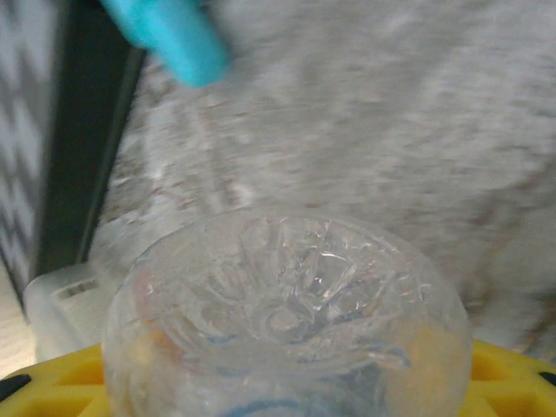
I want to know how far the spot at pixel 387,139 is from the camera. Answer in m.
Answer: The spot at pixel 387,139 sits about 0.104 m away.
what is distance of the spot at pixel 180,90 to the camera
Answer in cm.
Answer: Maybe 16.8 cm.
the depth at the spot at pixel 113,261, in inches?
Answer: About 10.8 in.
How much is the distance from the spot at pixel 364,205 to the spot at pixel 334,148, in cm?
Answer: Roughly 2.2 cm in a straight line.
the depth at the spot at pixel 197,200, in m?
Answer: 0.177 m or so.
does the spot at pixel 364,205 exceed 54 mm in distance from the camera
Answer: yes
